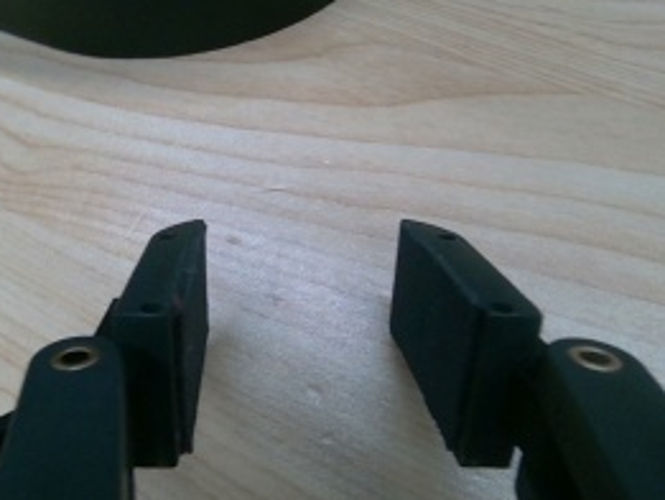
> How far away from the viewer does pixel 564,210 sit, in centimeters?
roughly 12.8 cm
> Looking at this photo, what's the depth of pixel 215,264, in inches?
roughly 4.7 in
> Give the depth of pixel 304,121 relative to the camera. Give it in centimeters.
roughly 14.0 cm
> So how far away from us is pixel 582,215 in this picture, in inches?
roughly 5.0 in
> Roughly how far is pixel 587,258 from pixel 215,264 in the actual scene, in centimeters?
roughly 7.8 cm
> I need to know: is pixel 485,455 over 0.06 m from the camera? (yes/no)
yes
